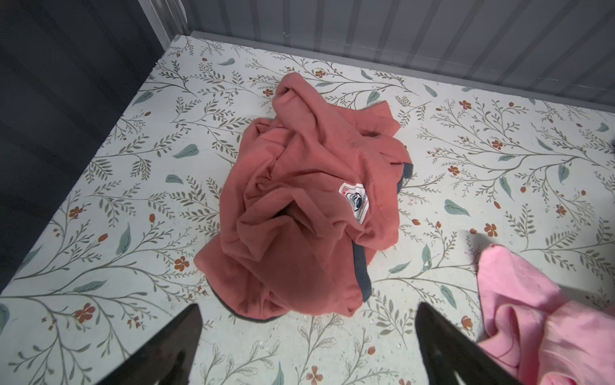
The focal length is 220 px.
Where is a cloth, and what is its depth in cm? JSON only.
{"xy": [308, 198], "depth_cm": 17.1}
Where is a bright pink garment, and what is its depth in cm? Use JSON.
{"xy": [549, 341], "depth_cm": 19.1}
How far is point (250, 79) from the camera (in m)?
0.34
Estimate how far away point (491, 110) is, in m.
0.34
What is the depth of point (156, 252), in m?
0.23
